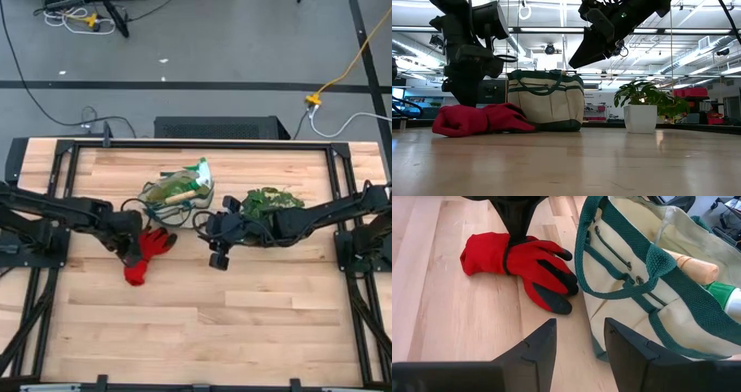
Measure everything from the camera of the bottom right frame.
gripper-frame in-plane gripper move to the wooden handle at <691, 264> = right by 8.9 cm, up by 2.9 cm
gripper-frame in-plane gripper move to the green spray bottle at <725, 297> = right by 12.6 cm, up by 0.1 cm
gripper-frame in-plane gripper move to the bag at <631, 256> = right by 5.4 cm, up by 3.1 cm
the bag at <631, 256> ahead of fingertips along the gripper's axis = 7.7 cm
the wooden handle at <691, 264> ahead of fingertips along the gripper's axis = 4.2 cm
